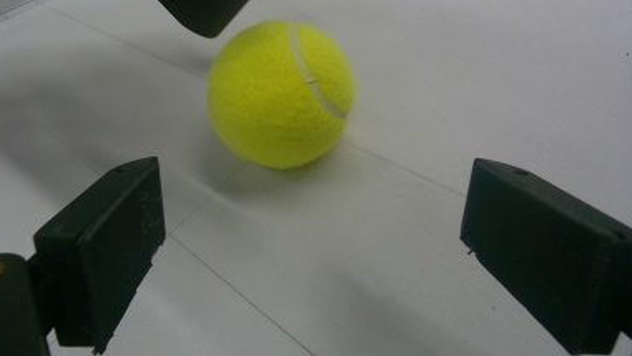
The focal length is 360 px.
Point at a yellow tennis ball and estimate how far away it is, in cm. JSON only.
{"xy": [283, 93], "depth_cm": 13.8}
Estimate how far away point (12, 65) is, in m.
0.282
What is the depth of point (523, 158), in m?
0.171
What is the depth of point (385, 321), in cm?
12.9
